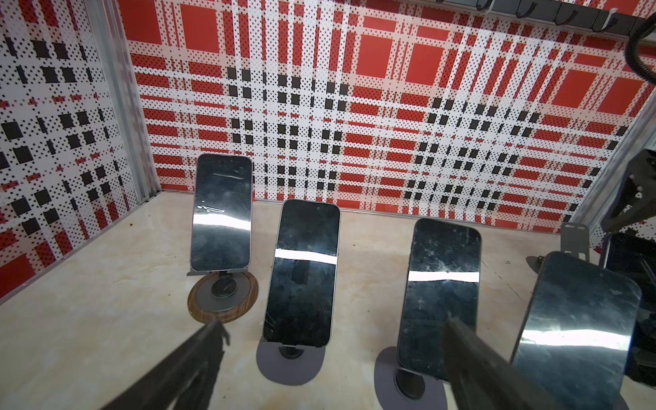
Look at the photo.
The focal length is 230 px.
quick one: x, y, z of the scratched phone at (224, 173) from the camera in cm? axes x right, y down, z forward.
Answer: (-14.7, -3.8, 31.5)
